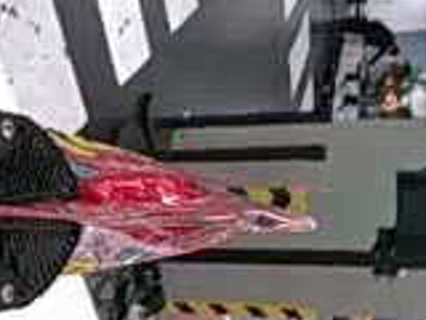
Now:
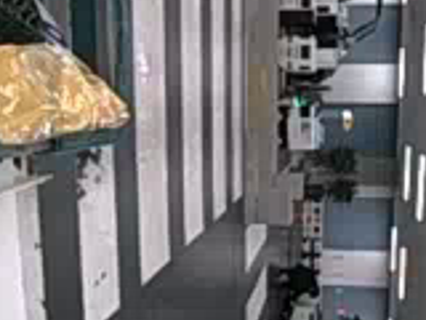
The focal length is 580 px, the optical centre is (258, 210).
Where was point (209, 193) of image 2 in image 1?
out of view
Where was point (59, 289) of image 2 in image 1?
[80, 37]
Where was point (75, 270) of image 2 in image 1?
[94, 15]
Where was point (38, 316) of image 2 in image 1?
[61, 67]
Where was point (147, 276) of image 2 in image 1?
[176, 22]
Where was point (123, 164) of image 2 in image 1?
out of view
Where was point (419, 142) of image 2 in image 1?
out of view
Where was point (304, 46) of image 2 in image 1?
out of view
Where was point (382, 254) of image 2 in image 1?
out of view
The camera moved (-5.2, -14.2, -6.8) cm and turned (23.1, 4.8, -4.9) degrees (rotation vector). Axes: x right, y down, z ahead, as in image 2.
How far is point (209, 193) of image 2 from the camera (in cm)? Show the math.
In image 1: out of view, so can't triangulate
Estimated depth: about 487.8 cm
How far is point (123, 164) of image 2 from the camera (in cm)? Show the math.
In image 1: out of view, so can't triangulate
Estimated depth: about 294.5 cm
